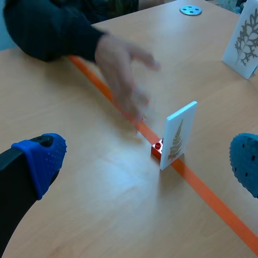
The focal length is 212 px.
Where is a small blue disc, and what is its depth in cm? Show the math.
Location: (189, 9)
Edge pixels: (179, 10), (201, 10)
Size in the image = 201 - 179 = 22 px
Actual size ≈ 7.8 cm
Depth = focal length × actual size / size in the image = 212 × 7.8 / 22 = 75.2 cm
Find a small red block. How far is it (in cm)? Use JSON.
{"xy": [156, 149], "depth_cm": 34.2}
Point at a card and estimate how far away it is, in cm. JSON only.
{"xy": [179, 137], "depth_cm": 30.8}
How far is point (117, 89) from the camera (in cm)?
37.2
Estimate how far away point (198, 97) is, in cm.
45.0
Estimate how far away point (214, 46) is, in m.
0.59
